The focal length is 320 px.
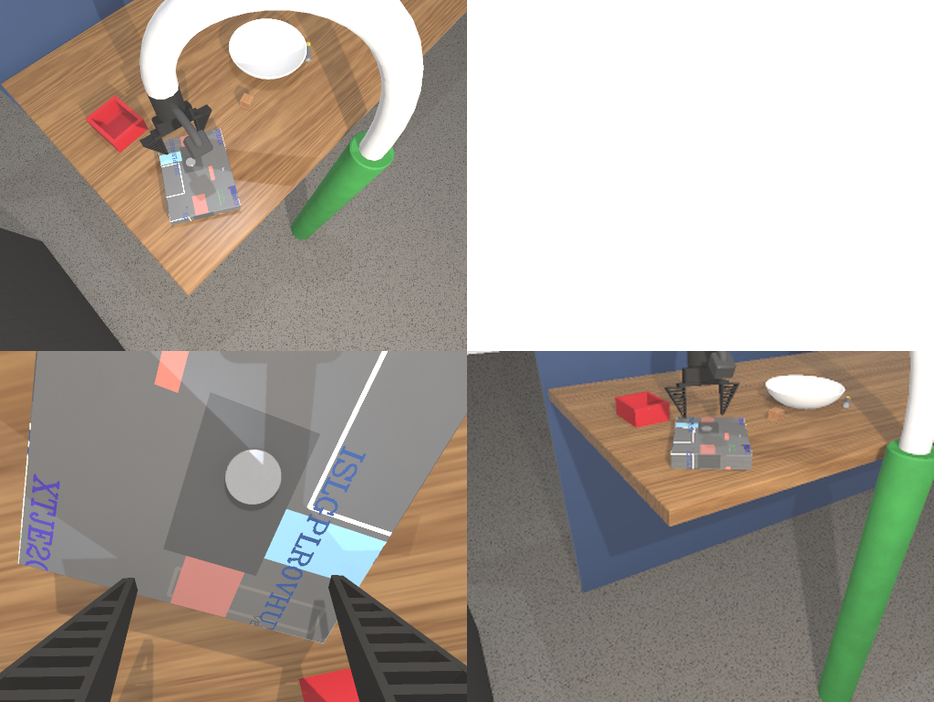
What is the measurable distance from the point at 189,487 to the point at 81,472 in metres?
0.037

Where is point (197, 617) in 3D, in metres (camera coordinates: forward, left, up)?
(0.173, 0.019, -0.049)

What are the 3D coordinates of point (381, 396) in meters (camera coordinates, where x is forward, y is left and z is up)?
(0.102, -0.047, 0.041)

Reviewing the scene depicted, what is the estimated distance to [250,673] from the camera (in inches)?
7.57

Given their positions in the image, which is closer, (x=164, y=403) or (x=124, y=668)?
(x=164, y=403)

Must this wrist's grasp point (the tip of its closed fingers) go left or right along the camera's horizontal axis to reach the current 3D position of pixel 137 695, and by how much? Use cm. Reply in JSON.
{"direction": "left", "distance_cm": 5.9}

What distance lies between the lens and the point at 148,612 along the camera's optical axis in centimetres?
17.1

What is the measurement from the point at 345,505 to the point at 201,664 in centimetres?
12.8

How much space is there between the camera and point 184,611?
17.1 centimetres

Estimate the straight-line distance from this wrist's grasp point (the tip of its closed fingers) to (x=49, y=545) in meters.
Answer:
0.071

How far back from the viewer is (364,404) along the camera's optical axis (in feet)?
0.337

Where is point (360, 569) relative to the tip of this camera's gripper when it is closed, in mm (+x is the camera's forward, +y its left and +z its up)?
(11, -51, 3)

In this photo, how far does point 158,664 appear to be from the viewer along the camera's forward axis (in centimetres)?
18.8

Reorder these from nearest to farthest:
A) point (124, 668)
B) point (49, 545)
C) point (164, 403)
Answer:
point (164, 403), point (49, 545), point (124, 668)

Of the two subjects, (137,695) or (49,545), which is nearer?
(49,545)

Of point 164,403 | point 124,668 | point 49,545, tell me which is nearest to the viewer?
point 164,403

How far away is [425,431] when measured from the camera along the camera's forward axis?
0.107 metres

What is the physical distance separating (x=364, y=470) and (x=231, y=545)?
55 millimetres

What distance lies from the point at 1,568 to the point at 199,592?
10.3 cm

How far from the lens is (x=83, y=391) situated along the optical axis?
3.91 inches

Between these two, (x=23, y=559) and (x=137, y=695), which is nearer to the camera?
(x=23, y=559)

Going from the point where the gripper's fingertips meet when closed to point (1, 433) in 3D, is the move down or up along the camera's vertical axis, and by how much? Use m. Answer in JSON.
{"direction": "up", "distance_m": 0.058}

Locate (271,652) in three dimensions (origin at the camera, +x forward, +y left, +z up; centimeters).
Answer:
(18.5, -2.2, -7.2)

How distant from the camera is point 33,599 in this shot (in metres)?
0.166

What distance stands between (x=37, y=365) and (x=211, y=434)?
5.5 centimetres

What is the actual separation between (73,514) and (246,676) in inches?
5.47

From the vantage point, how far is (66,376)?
0.097m
